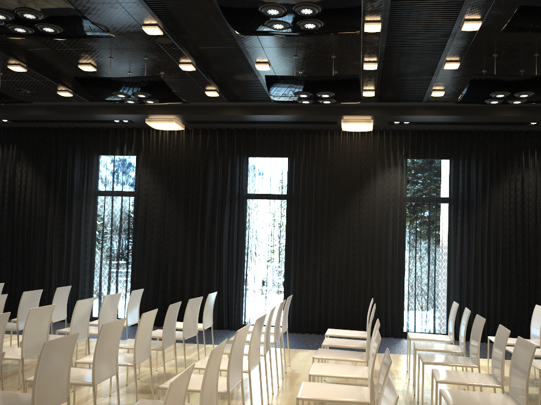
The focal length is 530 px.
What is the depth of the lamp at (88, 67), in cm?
666.2
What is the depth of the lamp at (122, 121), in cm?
899.2
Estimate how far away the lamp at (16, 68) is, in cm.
676.3
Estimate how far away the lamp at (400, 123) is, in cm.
849.0
